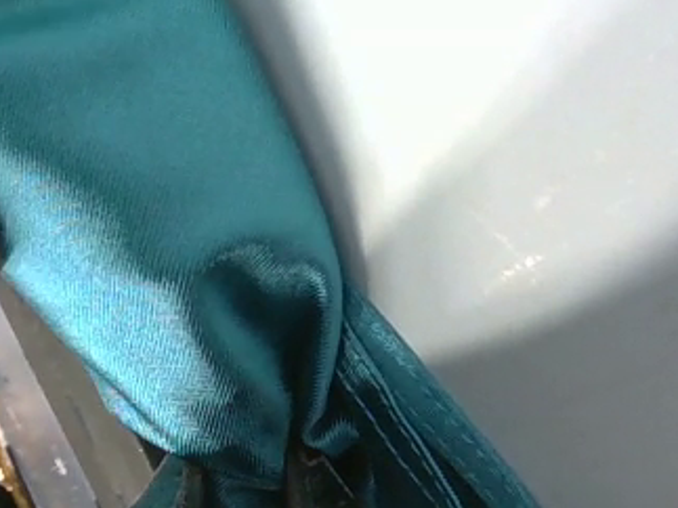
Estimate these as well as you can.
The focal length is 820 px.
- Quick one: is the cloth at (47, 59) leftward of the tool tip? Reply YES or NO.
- YES.
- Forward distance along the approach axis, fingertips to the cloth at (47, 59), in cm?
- Close to 2.5 cm.
